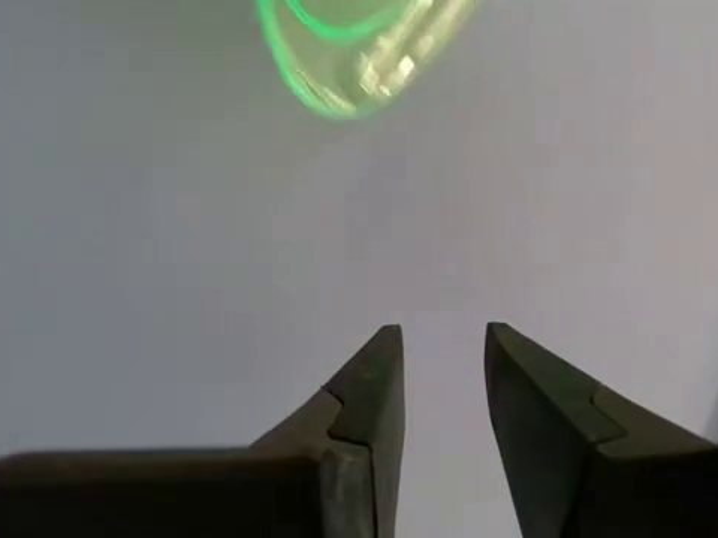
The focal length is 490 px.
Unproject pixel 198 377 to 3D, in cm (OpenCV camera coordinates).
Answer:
(-5.2, 3.5, 16.2)

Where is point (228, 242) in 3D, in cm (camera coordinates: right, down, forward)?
(-4.3, -0.9, 16.6)

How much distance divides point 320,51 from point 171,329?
0.111 meters

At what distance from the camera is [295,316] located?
17.7 cm

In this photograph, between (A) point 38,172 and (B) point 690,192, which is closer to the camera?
(A) point 38,172

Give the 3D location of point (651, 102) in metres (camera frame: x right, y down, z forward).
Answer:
(0.172, -0.098, 0.277)

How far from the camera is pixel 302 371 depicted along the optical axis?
0.178 m

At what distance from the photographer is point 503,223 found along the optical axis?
0.732 ft

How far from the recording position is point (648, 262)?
276 millimetres

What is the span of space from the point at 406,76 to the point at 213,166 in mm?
88

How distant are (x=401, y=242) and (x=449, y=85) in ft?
0.238

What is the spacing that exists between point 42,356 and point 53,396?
12mm

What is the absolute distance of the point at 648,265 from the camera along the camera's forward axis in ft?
0.905

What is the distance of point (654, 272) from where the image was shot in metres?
0.278

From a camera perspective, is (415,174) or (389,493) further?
(415,174)

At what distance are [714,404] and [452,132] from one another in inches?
10.53

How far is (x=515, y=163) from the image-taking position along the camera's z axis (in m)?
0.226

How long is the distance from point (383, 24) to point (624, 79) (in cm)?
15.6

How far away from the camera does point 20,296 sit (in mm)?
140

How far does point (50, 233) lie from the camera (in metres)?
0.143

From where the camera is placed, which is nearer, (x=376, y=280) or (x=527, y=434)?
(x=527, y=434)

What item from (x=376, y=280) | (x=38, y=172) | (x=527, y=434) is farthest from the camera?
(x=376, y=280)

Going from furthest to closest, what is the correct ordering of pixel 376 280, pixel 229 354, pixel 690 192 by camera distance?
pixel 690 192 > pixel 376 280 > pixel 229 354
